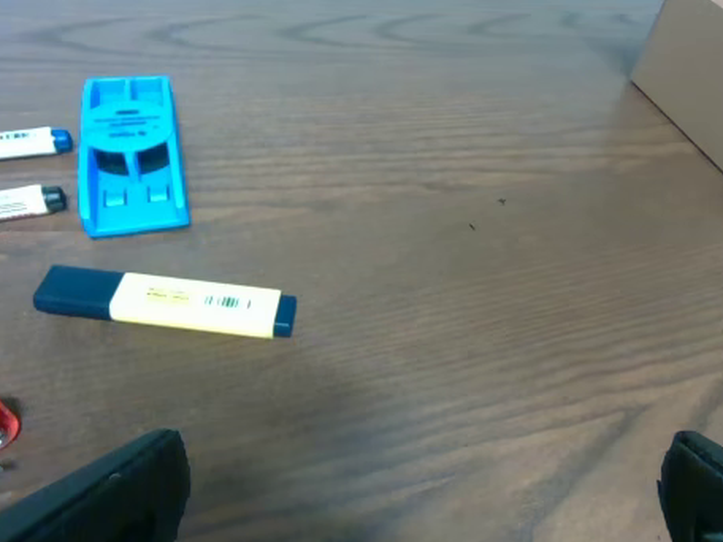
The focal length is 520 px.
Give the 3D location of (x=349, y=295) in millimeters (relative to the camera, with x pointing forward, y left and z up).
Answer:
(282, 5, -13)

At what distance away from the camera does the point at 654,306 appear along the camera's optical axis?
29.2 cm

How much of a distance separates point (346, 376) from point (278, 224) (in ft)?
0.37

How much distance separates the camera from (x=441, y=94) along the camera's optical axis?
442 millimetres

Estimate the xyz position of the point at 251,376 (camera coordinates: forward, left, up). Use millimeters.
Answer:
(246, 50, -49)

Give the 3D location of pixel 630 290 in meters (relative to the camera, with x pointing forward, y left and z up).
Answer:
(0.300, -0.166, -0.012)

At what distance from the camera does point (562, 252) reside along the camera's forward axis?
0.32 m

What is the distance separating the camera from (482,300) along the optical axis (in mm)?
287

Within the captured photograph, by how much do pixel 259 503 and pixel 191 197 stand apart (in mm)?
191

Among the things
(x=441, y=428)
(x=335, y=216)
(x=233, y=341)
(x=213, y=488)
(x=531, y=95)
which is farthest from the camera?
(x=531, y=95)

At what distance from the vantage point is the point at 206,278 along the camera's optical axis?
284 millimetres

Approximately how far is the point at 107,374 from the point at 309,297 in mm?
99

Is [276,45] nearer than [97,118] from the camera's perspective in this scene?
No

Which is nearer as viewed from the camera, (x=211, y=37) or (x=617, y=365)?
(x=617, y=365)

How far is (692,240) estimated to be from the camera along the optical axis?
0.34 metres

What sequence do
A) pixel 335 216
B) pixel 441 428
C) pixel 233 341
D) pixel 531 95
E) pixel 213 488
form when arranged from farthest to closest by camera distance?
pixel 531 95 > pixel 335 216 > pixel 233 341 > pixel 441 428 > pixel 213 488

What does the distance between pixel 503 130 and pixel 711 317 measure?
0.692 feet

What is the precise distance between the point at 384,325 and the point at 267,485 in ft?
0.32

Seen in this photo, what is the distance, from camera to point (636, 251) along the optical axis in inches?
12.83

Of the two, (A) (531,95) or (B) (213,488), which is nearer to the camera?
(B) (213,488)

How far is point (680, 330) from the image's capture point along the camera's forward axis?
281 mm

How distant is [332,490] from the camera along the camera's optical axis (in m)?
0.21

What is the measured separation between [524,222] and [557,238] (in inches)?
0.96
